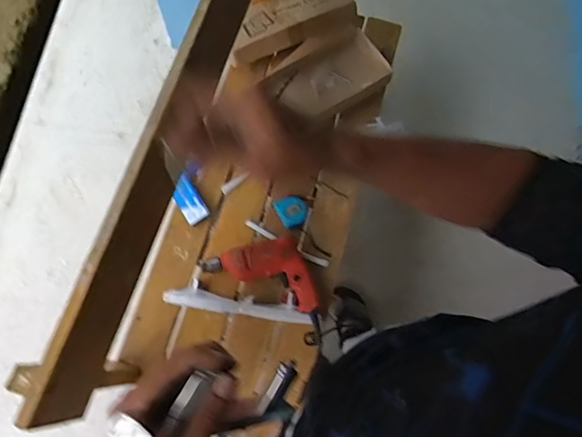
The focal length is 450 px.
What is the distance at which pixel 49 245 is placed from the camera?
144.4 centimetres

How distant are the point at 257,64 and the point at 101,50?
2.809 ft

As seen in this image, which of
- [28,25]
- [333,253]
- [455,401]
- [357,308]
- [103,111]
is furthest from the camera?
[28,25]

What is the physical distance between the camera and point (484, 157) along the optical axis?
0.40 meters

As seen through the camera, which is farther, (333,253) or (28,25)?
(28,25)

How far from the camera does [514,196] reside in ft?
1.31

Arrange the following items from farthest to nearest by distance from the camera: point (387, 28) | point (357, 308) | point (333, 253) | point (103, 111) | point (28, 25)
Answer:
point (28, 25) > point (103, 111) > point (357, 308) > point (387, 28) > point (333, 253)

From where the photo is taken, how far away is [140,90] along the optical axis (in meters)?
1.69

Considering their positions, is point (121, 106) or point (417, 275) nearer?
point (417, 275)

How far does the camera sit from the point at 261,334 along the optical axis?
0.96m

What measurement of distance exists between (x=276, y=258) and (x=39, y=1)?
1.70 meters

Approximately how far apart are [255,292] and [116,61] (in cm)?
113.1

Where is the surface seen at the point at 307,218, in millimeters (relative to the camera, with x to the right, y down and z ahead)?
(37, 0, 1040)

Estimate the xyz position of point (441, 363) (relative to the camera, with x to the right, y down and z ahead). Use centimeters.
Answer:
(13.0, 12.6, 39.3)

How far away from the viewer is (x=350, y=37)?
1.07 m

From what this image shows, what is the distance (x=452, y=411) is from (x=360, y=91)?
3.084 ft

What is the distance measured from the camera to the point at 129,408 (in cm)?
32.9

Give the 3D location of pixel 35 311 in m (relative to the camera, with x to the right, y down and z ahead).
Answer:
(-0.784, 0.284, 1.396)

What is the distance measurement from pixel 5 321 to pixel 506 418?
150.7 cm

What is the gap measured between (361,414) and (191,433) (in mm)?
161

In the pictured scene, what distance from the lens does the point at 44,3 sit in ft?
5.96

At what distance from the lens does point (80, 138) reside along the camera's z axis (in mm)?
1557

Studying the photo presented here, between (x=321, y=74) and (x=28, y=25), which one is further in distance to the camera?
(x=28, y=25)
